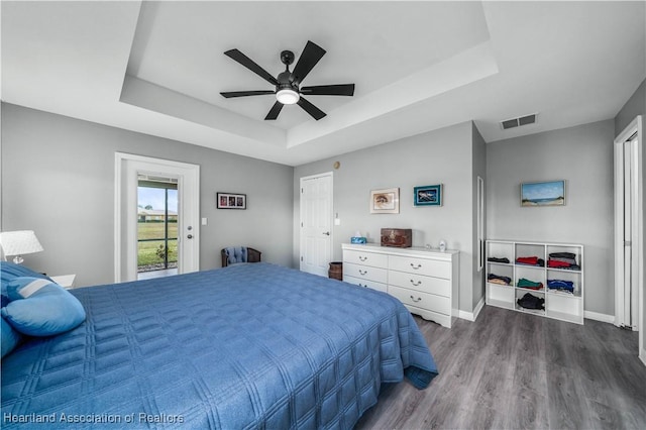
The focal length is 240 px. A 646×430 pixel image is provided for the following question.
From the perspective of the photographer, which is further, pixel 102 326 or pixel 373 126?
pixel 373 126

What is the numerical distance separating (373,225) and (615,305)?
2905 millimetres

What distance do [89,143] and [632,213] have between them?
6.26 metres

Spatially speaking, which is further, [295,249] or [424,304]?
[295,249]

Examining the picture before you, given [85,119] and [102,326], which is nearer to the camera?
[102,326]

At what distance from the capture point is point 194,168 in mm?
3879

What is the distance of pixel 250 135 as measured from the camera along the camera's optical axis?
141 inches

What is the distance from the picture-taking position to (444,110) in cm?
271

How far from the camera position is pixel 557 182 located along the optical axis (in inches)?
126

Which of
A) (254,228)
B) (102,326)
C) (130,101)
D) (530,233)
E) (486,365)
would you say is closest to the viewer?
(102,326)

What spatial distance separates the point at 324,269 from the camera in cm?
475

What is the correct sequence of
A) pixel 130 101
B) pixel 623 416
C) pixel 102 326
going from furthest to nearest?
pixel 130 101 → pixel 623 416 → pixel 102 326

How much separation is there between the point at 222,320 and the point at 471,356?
2174mm

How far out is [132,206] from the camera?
333 cm

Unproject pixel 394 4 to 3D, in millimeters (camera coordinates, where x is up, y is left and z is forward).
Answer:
(1462, -494, 1700)

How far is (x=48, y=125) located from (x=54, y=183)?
65cm

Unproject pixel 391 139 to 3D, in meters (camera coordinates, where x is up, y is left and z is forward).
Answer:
(1.14, -1.03, 3.71)

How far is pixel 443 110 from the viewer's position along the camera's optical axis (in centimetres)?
271

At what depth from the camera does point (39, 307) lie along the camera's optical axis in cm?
110

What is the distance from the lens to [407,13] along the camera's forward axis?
1.77m

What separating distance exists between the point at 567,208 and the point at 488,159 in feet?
3.81

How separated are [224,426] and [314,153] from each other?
4.11 meters

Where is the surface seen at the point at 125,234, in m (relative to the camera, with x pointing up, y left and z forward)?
(-0.26, 2.64, 3.27)
